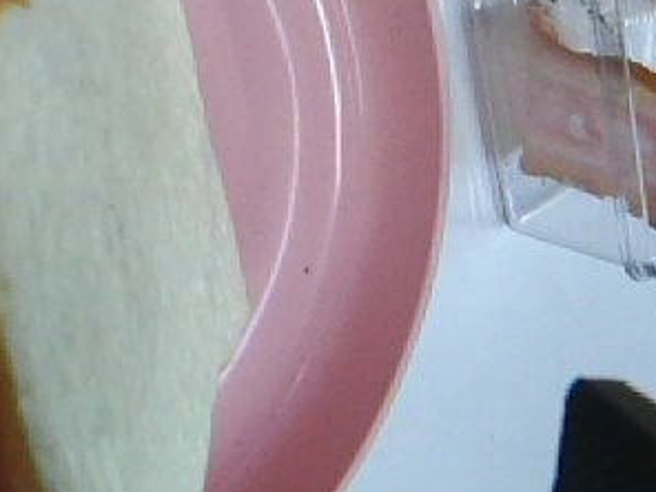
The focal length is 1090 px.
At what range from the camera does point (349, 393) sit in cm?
27.8

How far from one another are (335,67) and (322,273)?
0.053 metres

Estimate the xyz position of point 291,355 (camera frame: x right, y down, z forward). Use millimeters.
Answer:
(-9, 28, 280)

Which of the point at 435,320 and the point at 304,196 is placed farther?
the point at 435,320

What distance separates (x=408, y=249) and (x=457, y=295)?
0.069 meters

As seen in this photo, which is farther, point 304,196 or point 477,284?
point 477,284

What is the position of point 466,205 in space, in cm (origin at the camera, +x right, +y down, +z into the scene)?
(4.2, -1.3, 34.2)

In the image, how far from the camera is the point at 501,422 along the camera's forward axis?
371 millimetres

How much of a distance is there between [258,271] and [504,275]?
4.48 inches

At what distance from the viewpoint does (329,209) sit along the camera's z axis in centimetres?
27.7

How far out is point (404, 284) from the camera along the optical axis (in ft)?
0.919

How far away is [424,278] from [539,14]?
8.4 centimetres

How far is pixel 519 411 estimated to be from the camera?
14.87 inches

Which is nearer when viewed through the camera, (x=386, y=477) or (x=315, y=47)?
(x=315, y=47)

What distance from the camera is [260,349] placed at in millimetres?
276

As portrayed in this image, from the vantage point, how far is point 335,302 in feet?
0.925

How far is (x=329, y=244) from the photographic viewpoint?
279 mm

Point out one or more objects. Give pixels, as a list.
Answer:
- slice [65, 444]
